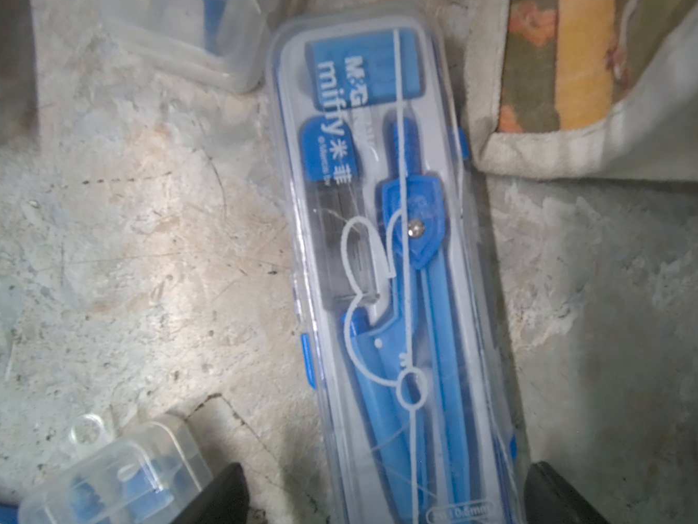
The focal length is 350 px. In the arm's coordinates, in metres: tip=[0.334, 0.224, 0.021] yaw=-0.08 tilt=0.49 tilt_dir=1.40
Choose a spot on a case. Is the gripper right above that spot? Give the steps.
Case: at (405, 373)
Spot straight below the gripper: (379, 478)
Gap right in the picture ≈ 0.007 m
Gap up in the picture ≈ 0.028 m
Picture right, in the arm's axes = (cos(yaw), sin(yaw)) = (cos(-0.08), sin(-0.08)) = (0.997, -0.080)
Picture up, in the arm's axes = (-sin(yaw), cos(yaw)) = (0.080, 0.997)
Move = gap right × picture right + gap up × picture up = 0.007 × (0.997, -0.080) + 0.028 × (0.080, 0.997) = (0.009, 0.027) m
New position = tip + move = (0.334, 0.224) + (0.009, 0.027) = (0.343, 0.251) m
Distance to move = √(0.009² + 0.027²) = 0.028 m
Lined up (within 0.02 m)? 0.028 ≥ 0.02, so no
